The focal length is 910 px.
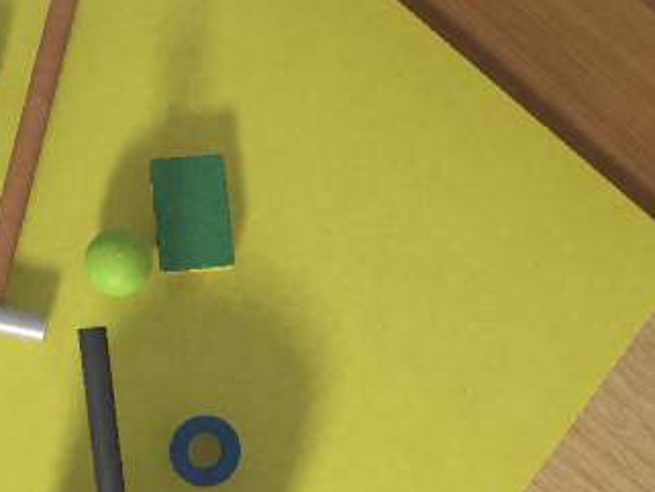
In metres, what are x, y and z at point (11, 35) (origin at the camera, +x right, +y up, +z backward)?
(-0.301, 0.200, -0.854)

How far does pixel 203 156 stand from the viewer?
2.773 ft

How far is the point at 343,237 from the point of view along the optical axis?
886 millimetres

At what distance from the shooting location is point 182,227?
828 millimetres

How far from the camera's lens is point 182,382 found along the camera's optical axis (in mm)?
825

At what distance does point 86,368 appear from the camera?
2.220 feet

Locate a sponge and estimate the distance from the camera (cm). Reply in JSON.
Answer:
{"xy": [190, 215], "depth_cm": 83.2}

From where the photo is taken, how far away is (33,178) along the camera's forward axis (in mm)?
818

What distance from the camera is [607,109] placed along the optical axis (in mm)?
927

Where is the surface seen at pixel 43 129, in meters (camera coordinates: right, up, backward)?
(-0.261, 0.107, -0.825)

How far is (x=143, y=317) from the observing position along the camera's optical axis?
2.721ft
